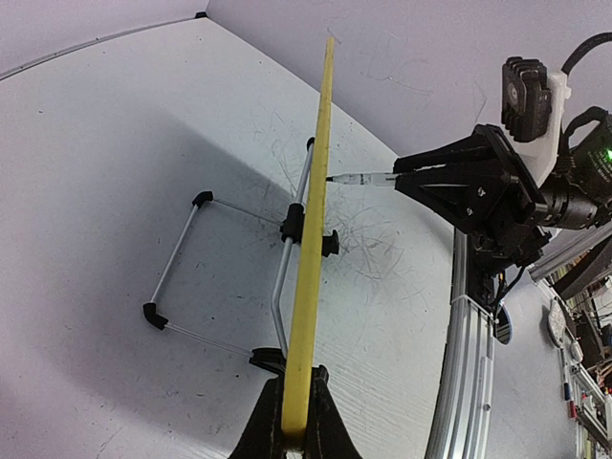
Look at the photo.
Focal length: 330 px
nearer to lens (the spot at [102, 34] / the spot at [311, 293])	the spot at [311, 293]
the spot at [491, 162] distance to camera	21 cm
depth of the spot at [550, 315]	62 cm
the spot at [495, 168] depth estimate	20 cm
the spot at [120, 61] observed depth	41 cm
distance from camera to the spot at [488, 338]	45 cm
